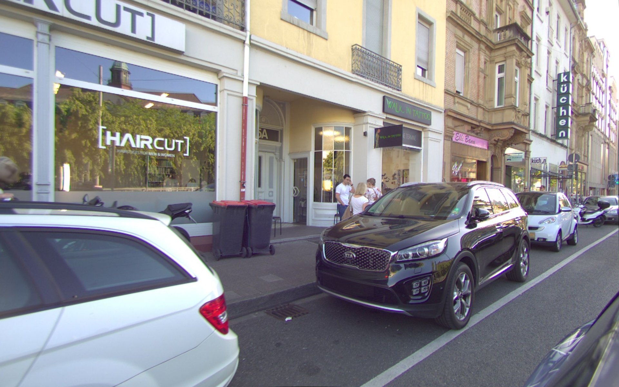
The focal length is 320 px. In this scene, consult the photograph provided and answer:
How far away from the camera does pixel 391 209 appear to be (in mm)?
5402

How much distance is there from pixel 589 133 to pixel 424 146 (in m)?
34.2

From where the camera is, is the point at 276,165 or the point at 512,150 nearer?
the point at 276,165

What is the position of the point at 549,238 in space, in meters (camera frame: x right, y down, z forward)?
(6.32, 1.22, 8.27)

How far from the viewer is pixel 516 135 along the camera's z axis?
16718 mm

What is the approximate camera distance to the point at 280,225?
31.9ft

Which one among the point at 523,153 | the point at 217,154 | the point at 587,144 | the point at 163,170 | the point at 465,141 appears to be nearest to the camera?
the point at 217,154

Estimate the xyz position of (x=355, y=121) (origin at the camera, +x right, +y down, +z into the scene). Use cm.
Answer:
(160, -209, 1011)

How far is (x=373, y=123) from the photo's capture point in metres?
9.86

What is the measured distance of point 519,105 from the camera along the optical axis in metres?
16.4

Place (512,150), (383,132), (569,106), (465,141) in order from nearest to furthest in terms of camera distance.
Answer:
(383,132) < (465,141) < (512,150) < (569,106)

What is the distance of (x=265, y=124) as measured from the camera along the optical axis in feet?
35.2

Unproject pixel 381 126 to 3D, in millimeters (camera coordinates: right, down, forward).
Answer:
(2334, -1873, 9828)

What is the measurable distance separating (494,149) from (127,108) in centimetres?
1645

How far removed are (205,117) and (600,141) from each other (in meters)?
49.8

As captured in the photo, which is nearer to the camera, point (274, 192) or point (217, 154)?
point (217, 154)

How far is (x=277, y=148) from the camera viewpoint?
36.8 feet

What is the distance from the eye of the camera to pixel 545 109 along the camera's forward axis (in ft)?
73.3

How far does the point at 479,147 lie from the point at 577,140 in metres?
23.0

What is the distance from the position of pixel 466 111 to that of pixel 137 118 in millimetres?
13190

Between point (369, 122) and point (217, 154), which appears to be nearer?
point (217, 154)

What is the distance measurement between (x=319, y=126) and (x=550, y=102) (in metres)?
21.6

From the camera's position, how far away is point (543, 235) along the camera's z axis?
839cm
